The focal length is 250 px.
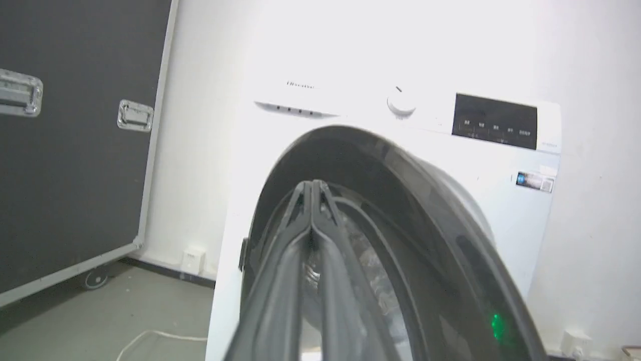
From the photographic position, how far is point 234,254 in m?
0.491

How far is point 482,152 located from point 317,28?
757mm

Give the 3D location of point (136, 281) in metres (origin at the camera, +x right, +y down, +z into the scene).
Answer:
(-0.843, 0.492, 1.114)

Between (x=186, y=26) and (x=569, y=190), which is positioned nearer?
(x=569, y=190)

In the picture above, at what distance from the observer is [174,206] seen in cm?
109.9

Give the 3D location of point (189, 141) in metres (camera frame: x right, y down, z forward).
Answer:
(-0.560, -0.148, 1.065)

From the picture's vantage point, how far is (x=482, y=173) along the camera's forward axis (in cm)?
43.8

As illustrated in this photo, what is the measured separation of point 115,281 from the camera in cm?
107.7

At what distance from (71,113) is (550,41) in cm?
162.7

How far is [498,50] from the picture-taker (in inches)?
33.56

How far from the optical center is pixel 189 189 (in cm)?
108.2

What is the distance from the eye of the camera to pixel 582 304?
0.917 meters

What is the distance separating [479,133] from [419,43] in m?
0.607

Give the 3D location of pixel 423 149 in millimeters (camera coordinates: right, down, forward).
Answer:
(193, -48, 442)

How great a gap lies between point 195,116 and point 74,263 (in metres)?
0.699

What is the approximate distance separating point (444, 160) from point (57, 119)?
103.7 centimetres

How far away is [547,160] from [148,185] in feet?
4.388

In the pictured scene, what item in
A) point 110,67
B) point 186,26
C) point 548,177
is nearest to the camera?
point 548,177

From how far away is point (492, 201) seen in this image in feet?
1.445

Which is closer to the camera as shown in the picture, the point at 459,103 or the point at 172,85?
the point at 459,103

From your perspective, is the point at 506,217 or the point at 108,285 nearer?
the point at 506,217

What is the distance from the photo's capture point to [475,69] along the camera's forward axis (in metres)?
0.862

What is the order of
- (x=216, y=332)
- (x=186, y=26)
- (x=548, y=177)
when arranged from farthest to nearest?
(x=186, y=26)
(x=216, y=332)
(x=548, y=177)
